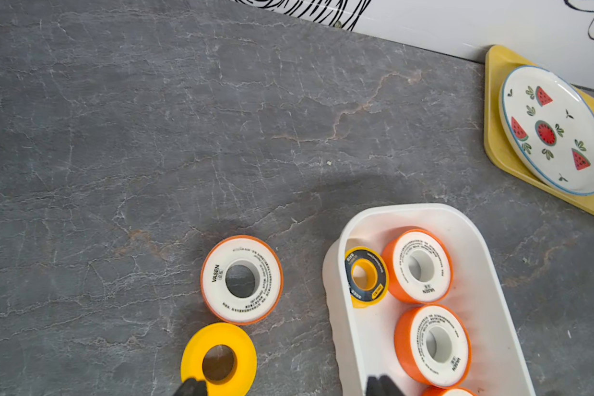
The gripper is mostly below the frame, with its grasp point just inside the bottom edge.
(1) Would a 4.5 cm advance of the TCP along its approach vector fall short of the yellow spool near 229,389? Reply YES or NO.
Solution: YES
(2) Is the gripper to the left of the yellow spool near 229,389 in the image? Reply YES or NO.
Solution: NO
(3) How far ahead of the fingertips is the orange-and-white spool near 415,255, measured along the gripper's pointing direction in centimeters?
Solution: about 22.4 cm
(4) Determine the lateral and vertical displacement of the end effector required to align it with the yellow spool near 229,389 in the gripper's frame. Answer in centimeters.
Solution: left by 4.3 cm / down by 13.9 cm
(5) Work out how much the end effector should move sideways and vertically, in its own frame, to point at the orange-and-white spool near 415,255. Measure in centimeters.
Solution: right by 13.9 cm / down by 11.0 cm
